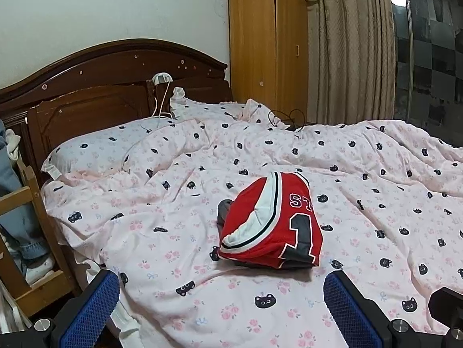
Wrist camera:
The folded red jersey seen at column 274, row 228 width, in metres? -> 0.210 m
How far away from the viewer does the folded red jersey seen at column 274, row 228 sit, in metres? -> 0.423 m
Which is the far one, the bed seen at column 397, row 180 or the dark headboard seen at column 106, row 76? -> the dark headboard
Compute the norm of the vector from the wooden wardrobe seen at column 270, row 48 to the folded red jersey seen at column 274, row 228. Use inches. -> 64.1 in
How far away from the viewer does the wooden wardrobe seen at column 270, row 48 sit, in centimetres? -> 152.0 cm
